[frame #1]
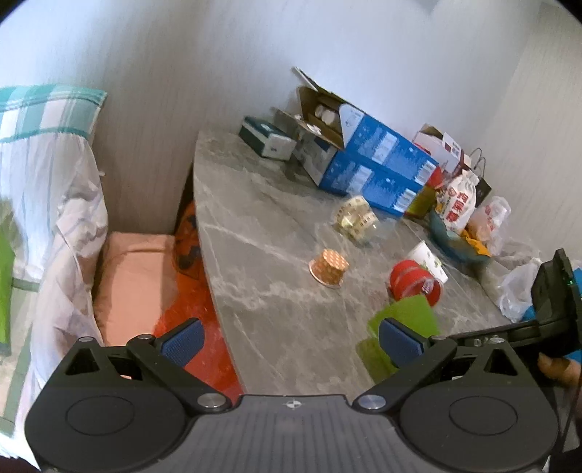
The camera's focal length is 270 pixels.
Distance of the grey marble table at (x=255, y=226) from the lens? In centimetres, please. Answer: About 38.3 cm
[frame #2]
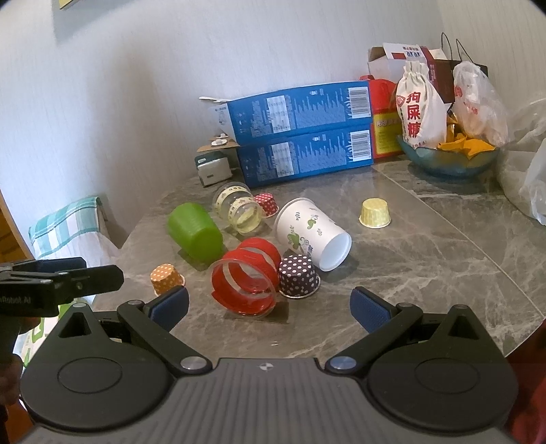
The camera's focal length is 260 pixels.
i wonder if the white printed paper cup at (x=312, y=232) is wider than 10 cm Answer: No
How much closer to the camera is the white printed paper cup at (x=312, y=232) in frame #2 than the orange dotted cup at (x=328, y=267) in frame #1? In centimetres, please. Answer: 5.1 cm
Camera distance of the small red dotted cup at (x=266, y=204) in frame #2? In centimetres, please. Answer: About 44.6 cm
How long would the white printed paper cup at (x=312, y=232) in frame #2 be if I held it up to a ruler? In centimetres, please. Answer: About 10.0 cm
